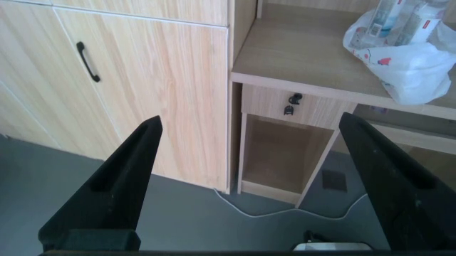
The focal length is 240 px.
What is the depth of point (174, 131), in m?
0.747
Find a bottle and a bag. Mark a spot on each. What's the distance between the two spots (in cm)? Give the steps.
Bottle: pixel (428, 13), depth ~ 44.0 cm
Bag: pixel (410, 67), depth ~ 44.6 cm
Gap in the image plane ~ 10.2 cm
Depth gap = 44.6 - 44.0 = 0.6 cm
Distance = sqrt(gap in the image plane**2 + depth gap**2) = sqrt(10.2**2 + 0.6**2) = 10.2 cm
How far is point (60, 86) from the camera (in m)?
0.717
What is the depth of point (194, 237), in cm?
89.6
